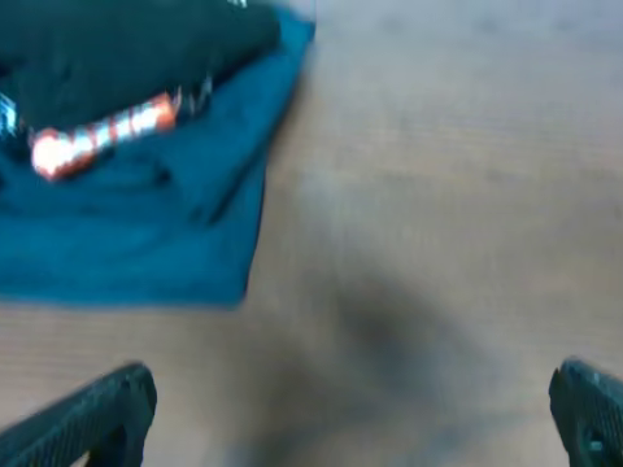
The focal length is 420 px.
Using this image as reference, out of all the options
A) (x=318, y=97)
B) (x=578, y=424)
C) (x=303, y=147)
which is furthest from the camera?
(x=318, y=97)

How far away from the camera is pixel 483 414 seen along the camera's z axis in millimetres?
228

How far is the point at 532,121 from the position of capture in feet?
1.20

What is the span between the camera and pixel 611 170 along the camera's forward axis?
12.83 inches

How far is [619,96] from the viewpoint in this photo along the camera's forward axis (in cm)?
38.0

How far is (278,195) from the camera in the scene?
0.34m

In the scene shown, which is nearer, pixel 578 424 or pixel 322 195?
pixel 578 424

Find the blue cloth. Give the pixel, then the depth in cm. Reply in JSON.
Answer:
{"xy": [92, 221], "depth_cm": 28.0}

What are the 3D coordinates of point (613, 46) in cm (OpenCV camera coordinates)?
(33.3, -20.8, 43.0)

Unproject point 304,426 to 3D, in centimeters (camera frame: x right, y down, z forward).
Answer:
(-0.3, 10.7, 23.4)

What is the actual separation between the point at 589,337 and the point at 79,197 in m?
0.34

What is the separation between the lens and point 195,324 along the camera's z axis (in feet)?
0.90

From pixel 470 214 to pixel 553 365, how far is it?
12.0 centimetres

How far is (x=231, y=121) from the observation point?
300 mm

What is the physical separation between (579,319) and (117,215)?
303mm

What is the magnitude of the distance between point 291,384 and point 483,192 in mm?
204

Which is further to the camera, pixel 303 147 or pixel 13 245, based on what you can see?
pixel 303 147

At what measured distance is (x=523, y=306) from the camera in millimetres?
263
